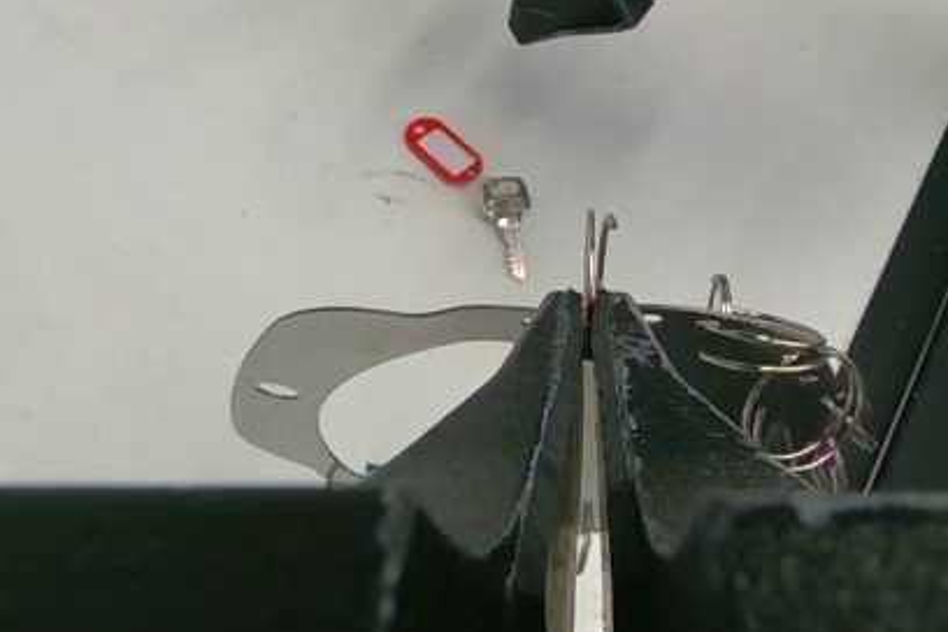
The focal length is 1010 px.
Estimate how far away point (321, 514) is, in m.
0.034
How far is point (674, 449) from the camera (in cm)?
8.8
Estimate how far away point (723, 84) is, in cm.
55.7
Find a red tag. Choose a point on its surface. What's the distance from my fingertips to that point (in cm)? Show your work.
Where the fingertips would meet: pixel (596, 315), depth: about 14.9 cm
Red tag: pixel (442, 149), depth: about 52.1 cm
Ahead = object depth - fingertip depth = 52.1 - 14.9 = 37.2 cm
Right of the fingertips: about -8.3 cm
Down from the fingertips: about -3.9 cm
Straight-line distance = sqrt(ahead^2 + right^2 + down^2) = sqrt(37.2^2 + (-8.3)^2 + (-3.9)^2) = 38.3 cm
